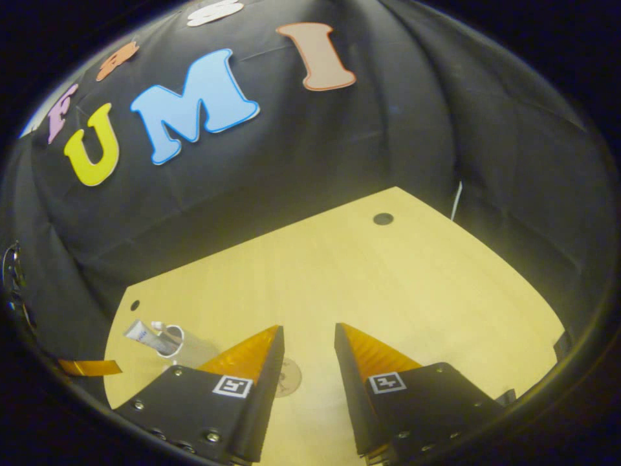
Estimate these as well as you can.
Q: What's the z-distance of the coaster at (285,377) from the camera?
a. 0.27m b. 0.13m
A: a.
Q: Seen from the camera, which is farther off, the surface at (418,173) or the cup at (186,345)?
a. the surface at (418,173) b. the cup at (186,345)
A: a.
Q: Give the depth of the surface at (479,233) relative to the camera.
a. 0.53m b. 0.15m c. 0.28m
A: a.
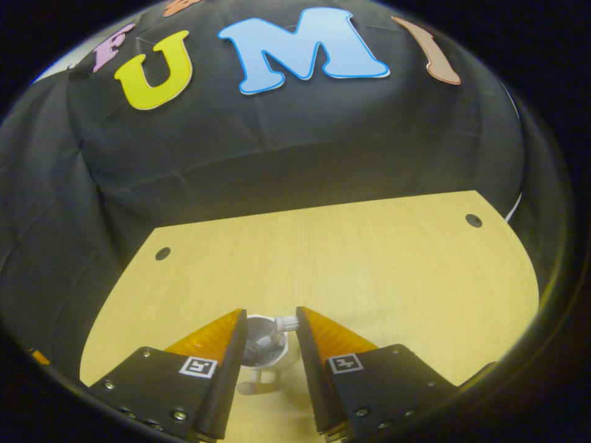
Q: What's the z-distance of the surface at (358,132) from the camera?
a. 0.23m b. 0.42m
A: b.
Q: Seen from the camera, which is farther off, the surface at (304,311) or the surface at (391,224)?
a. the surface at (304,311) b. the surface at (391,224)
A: b.
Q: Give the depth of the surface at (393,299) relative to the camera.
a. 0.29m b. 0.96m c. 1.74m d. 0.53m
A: a.
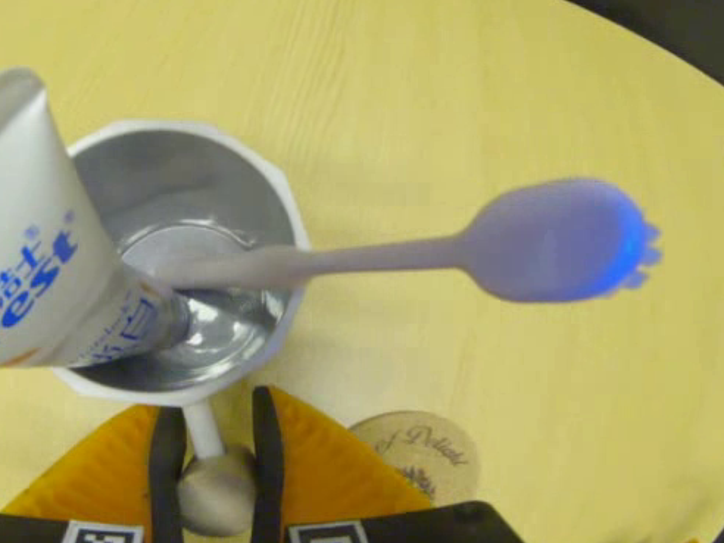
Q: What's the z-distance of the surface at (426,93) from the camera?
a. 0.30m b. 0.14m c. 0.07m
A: a.
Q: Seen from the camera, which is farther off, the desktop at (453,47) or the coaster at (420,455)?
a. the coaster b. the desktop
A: b.
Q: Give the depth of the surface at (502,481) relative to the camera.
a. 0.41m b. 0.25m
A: b.
